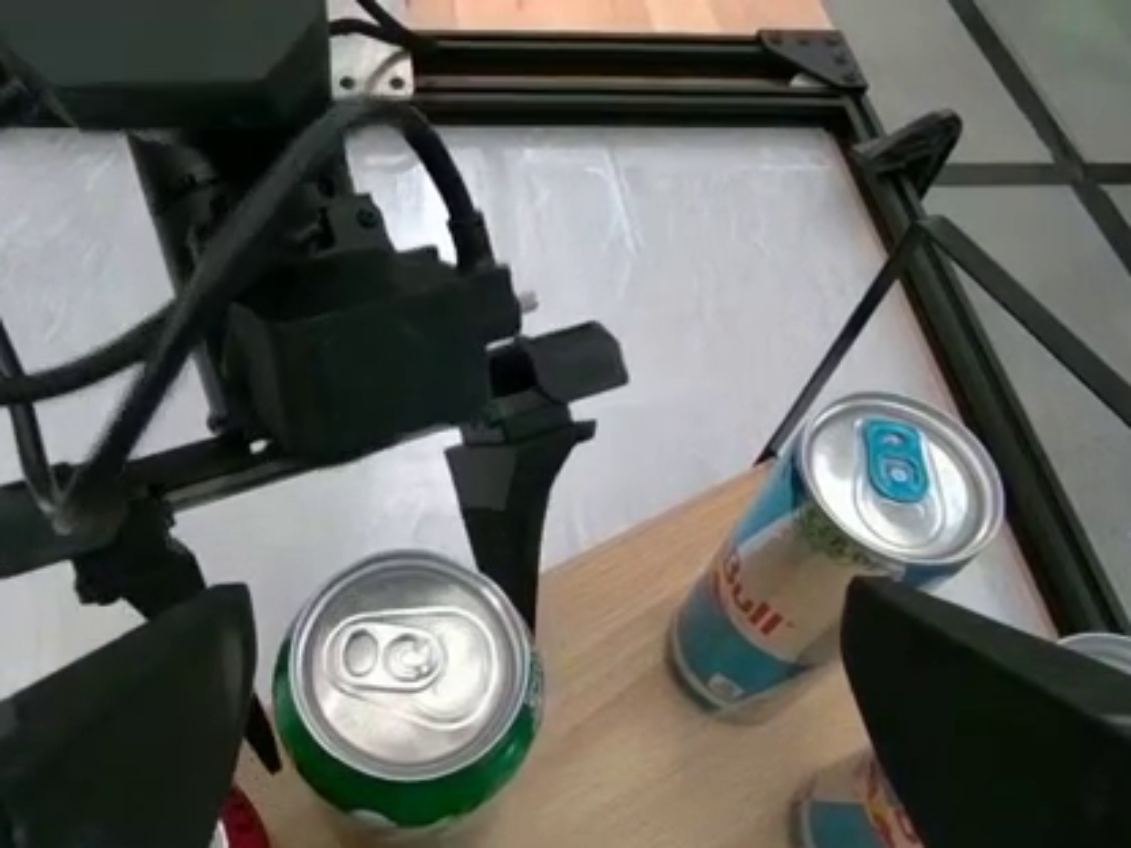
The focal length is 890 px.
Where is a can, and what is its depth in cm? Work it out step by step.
Position in the image: (406, 686)
Edge pixels: (335, 581), (485, 810)
Apparent span = √((485 - 335)² + (810 - 581)²) = 274 px
True span ≈ 6.5 cm
Depth = focal length × true span / apparent span = 890 × 6.5 / 274 = 21.1 cm
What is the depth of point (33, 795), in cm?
6.2
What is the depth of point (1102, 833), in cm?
6.7
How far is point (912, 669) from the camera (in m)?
0.09
